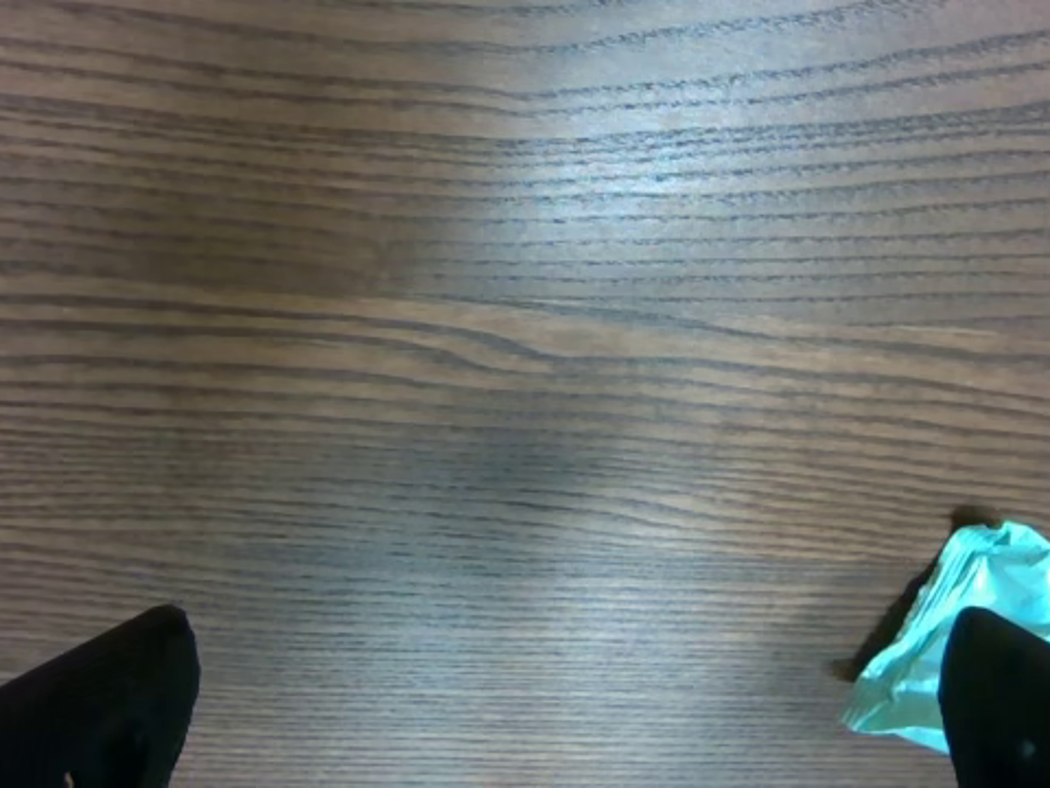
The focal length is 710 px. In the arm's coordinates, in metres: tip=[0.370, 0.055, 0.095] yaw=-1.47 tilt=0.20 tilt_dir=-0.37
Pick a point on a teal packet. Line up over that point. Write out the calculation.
Teal packet: pixel (1002, 570)
Where the gripper would land: (518, 413)
Error right in the image ~ 0.155 m
Error up in the image ~ -0.056 m
Image right, in the arm's axes = (cos(yaw), sin(yaw)) = (cos(-1.47), sin(-1.47)) = (0.101, -0.995)
Image up, in the arm's axes = (-sin(yaw), cos(yaw)) = (0.995, 0.101)
Move = error right * image right + error up * image up = 0.155 * (0.101, -0.995) + (-0.056) * (0.995, 0.101) = (-0.040, -0.160) m
Goal = tip + move = (0.370, 0.055) + (-0.040, -0.160) = (0.330, -0.105) m
Length of the move = sqrt((-0.040)**2 + (-0.160)**2) = 0.165 m
Lined up before the move (within 0.02 m)? 0.165 >= 0.02, so no
